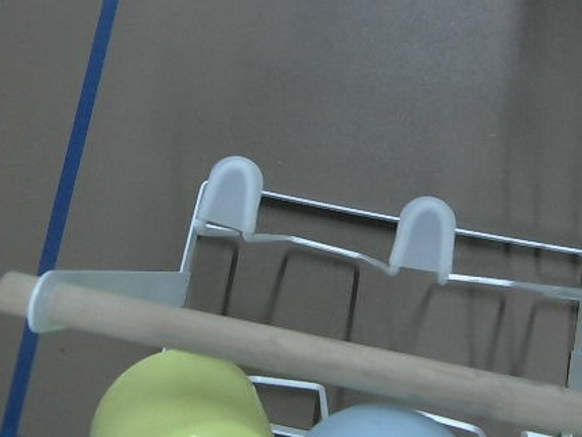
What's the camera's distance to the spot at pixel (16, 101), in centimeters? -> Estimated at 40.0 cm.
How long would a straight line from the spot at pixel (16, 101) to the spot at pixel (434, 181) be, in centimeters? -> Best guess: 26.3 cm.
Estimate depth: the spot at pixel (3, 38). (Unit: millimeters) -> Roughly 406 mm.
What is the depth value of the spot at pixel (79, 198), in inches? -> The camera is 15.3 in from the spot at pixel (79, 198).
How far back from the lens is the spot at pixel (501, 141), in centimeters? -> Maybe 36.5 cm.
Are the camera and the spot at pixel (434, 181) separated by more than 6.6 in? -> yes
